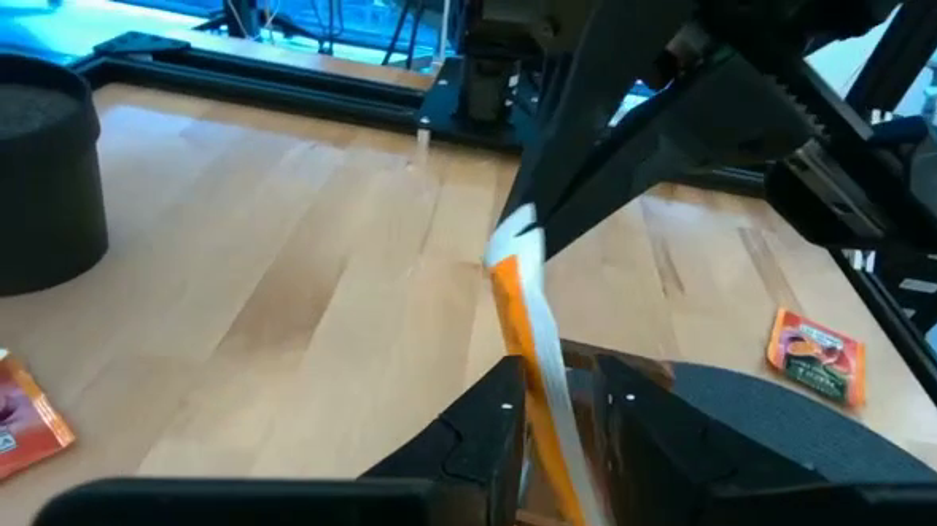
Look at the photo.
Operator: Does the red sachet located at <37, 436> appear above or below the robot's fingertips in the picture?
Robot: Below
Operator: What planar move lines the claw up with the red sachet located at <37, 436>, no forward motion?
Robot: 22.5 cm left / 8.5 cm down
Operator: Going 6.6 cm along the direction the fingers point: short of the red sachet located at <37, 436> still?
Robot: Yes
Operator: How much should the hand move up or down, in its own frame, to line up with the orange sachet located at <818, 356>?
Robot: 11.1 cm down
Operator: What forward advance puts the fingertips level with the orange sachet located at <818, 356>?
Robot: 22.8 cm
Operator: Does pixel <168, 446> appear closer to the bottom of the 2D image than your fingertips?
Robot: Yes
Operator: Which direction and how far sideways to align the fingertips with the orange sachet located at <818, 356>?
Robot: 20.4 cm right
